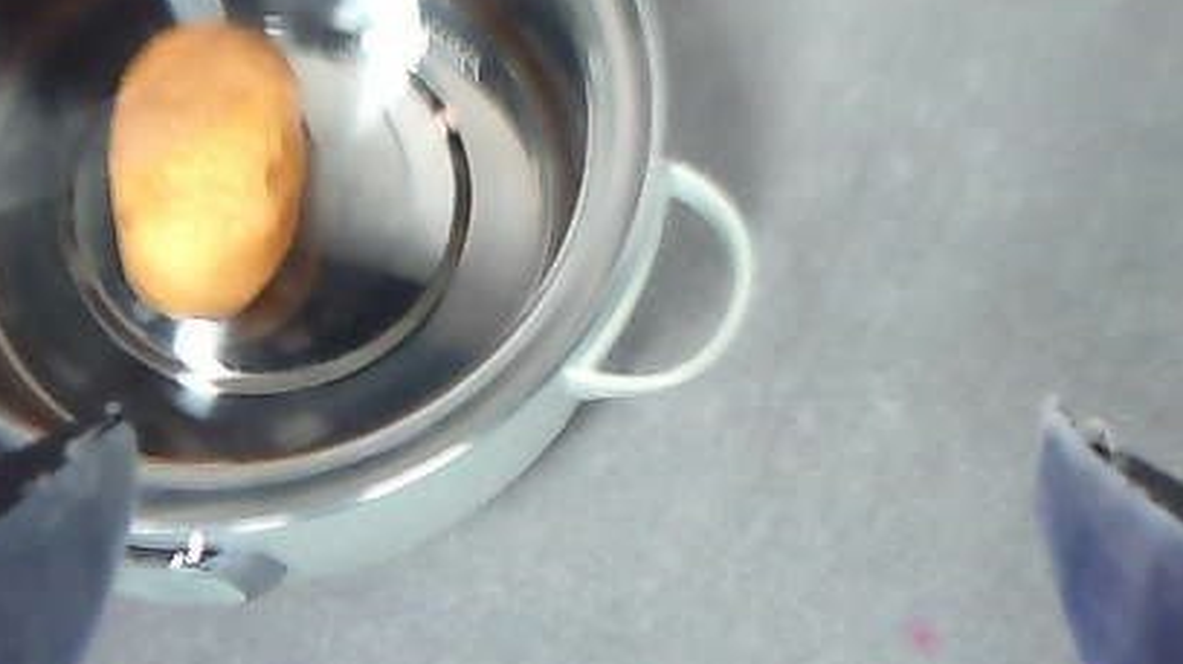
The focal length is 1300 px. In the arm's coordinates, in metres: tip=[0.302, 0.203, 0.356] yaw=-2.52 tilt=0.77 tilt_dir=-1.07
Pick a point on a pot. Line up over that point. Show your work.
Pot: at (381, 192)
Where the gripper would land: (481, 651)
Gap right in the picture ≈ -0.046 m
Gap up in the picture ≈ 0.154 m
Picture right, in the arm's axes = (cos(yaw), sin(yaw)) = (cos(-2.52), sin(-2.52)) = (-0.813, -0.582)
Picture up, in the arm's axes = (-sin(yaw), cos(yaw)) = (0.582, -0.813)
Move = gap right · picture right + gap up · picture up = -0.046 · (-0.813, -0.582) + 0.154 · (0.582, -0.813) = (0.127, -0.098) m
Target = tip + move = (0.302, 0.203) + (0.127, -0.098) = (0.429, 0.105) m
Length of the move = √(0.127² + (-0.098)²) = 0.160 m
Lined up to begin with (within 0.02 m)? 0.160 ≥ 0.02, so no
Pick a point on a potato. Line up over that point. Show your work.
Potato: at (207, 169)
Where the gripper would land: (481, 651)
Gap right in the picture ≈ -0.090 m
Gap up in the picture ≈ 0.122 m
Picture right, in the arm's axes = (cos(yaw), sin(yaw)) = (cos(-2.52), sin(-2.52)) = (-0.813, -0.582)
Picture up, in the arm's axes = (-sin(yaw), cos(yaw)) = (0.582, -0.813)
Move = gap right · picture right + gap up · picture up = -0.090 · (-0.813, -0.582) + 0.122 · (0.582, -0.813) = (0.144, -0.047) m
Target = tip + move = (0.302, 0.203) + (0.144, -0.047) = (0.446, 0.156) m
Length of the move = √(0.144² + (-0.047)²) = 0.151 m
Lined up to begin with (within 0.02 m)? 0.151 ≥ 0.02, so no
